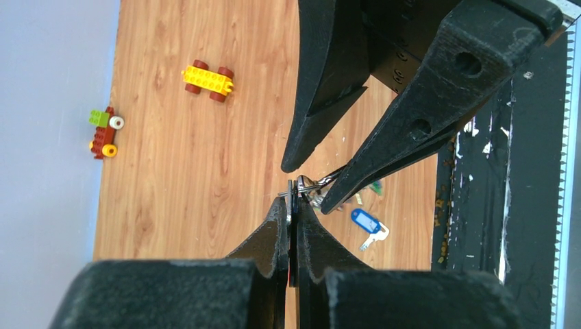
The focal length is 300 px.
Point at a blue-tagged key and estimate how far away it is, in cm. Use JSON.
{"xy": [362, 217], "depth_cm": 44.7}
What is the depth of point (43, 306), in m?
0.61
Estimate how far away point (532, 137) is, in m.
0.37
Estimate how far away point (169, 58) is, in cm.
62.6
